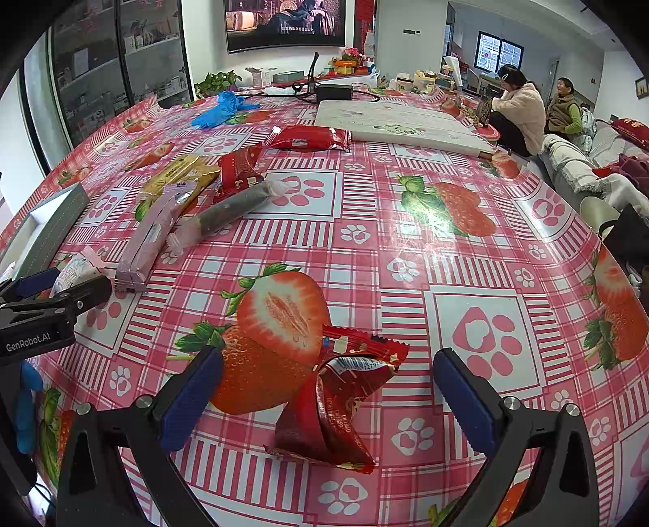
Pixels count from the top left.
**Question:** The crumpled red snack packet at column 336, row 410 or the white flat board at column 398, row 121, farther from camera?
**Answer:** white flat board

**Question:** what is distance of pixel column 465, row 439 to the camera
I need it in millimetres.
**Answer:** 83

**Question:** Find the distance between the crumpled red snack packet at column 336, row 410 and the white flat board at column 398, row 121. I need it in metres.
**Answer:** 0.358

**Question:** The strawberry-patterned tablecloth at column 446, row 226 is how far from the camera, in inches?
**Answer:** 6.6

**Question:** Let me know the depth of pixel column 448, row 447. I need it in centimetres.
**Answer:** 8.2

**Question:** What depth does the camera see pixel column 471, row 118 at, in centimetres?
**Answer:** 96.2

